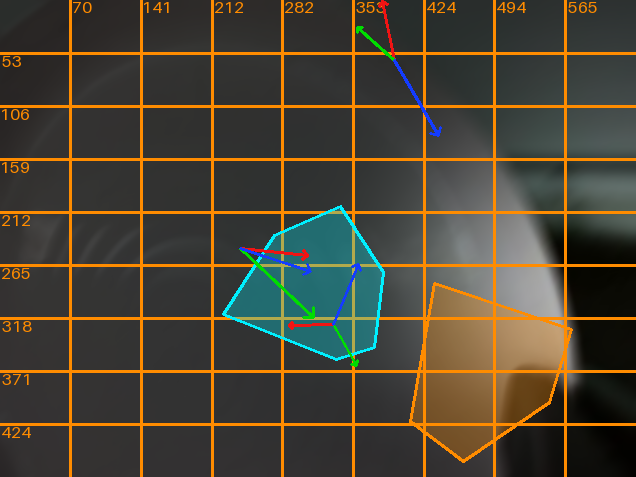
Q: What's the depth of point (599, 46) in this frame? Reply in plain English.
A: Relative to the camera, point (599, 46) sits at a depth of 402 millimeters.
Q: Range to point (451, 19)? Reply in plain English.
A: Point (451, 19) appears at a camera distance of 450 millimeters.
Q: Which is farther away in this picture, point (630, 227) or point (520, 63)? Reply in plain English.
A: When point (630, 227) and point (520, 63) are compared by camera distance, the farther is point (630, 227).
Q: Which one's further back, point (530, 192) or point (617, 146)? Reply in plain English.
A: Checking point (530, 192) against point (617, 146), the farther from the camera turns out to be point (530, 192).
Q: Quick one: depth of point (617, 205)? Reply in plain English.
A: From the look of it, point (617, 205) is 528 millimeters from the camera.
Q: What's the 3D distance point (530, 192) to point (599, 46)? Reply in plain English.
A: The distance from point (530, 192) to point (599, 46) is 192 millimeters.
